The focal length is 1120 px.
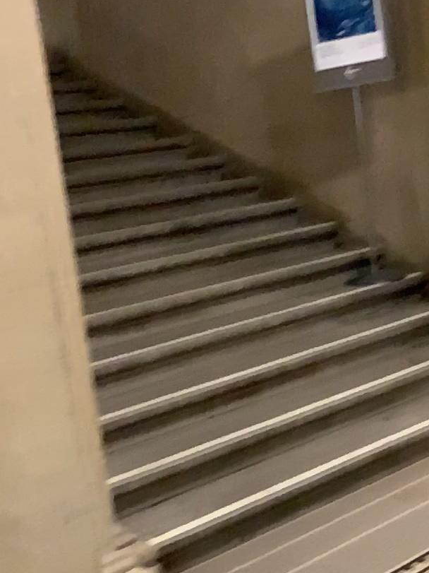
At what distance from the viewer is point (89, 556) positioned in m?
3.21

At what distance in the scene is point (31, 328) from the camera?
303 cm

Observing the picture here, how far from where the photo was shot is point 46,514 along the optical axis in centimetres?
308

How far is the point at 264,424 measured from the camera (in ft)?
15.8

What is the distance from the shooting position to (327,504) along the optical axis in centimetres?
449

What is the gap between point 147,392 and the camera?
16.3 feet
